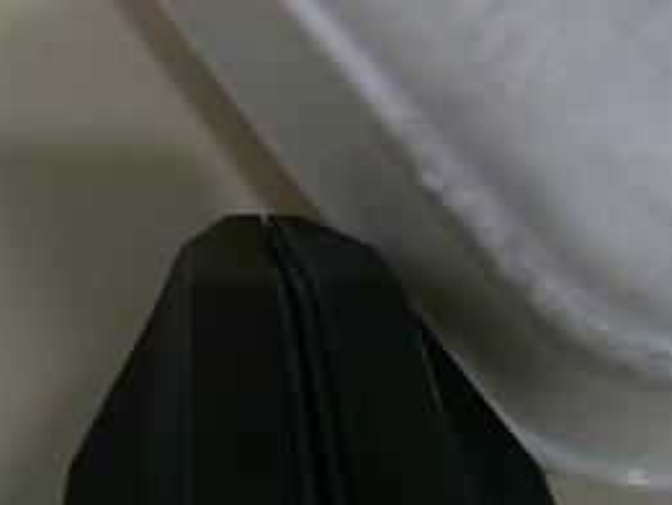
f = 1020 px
<question>What is the distance between the camera and pixel (168, 194) in cm?</question>
<answer>11.4 cm.</answer>
<question>Depth to pixel (657, 117), please. Report lengths in cm.</question>
<answer>7.5 cm.</answer>
<question>Please estimate how far pixel (114, 117) lies from pixel (657, 117). Report lengths in cm.</question>
<answer>6.7 cm.</answer>
